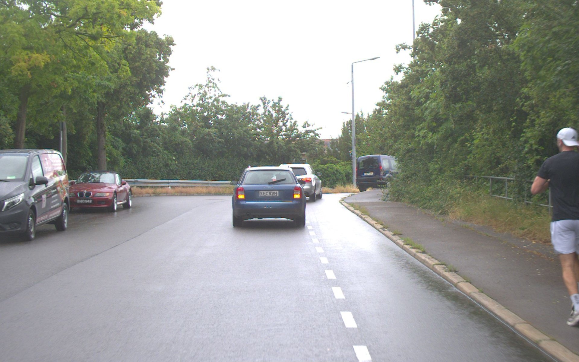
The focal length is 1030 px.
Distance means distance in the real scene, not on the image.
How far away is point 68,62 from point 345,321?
2368 cm

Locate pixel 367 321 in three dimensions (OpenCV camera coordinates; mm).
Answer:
(788, 1419, 10242)

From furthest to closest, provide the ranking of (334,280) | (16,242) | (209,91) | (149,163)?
(209,91) → (149,163) → (16,242) → (334,280)

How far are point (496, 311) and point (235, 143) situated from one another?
51062 millimetres

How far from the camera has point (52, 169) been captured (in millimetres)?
22565

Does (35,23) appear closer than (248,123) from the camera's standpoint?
Yes

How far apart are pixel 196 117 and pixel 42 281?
48024mm

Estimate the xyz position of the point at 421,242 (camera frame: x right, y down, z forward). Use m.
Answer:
(2.41, 1.17, 18.55)

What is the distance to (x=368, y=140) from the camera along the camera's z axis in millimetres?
74212

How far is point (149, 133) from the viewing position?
54.2 m

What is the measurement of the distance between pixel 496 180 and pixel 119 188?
12080mm

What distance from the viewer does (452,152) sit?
1104 inches

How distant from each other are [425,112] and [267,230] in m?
7.84

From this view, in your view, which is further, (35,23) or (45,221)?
(35,23)

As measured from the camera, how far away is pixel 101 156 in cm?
5121

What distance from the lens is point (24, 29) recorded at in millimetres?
28728

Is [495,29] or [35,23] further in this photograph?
[35,23]

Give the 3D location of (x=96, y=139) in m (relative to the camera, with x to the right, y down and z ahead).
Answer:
(-8.71, -1.71, 47.05)

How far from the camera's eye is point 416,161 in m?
41.2

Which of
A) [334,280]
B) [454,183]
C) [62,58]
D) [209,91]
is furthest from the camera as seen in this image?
[209,91]

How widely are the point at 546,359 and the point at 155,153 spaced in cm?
4749

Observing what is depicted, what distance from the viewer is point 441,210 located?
2755 centimetres

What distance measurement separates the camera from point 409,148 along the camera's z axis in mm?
38473
